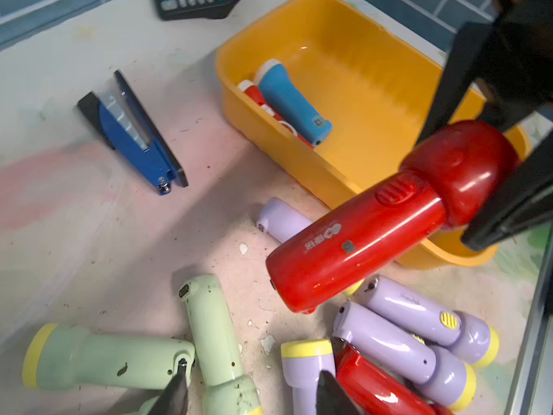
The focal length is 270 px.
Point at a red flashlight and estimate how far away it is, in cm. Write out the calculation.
Position in the image: (456, 168)
Edges: (283, 300), (505, 138)
Apparent span = √((505 − 283)² + (300 − 138)²) = 275 px
Real span ≈ 12.0 cm
Depth = focal length × real span ÷ apparent span = 270 × 12.0 ÷ 275 = 11.8 cm
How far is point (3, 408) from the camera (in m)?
0.216
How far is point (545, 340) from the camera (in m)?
0.311
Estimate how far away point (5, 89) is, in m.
0.332
